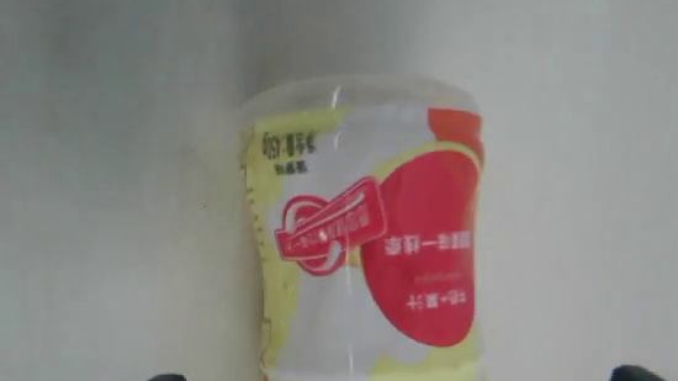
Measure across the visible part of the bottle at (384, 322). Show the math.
True size ≈ 5.3 cm
Edges: (263, 331), (474, 317)
Size in the image = sqrt((474 - 263)^2 + (331 - 317)^2) = 211 px
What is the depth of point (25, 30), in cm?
15.3
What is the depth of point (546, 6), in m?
0.259
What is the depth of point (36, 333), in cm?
14.9
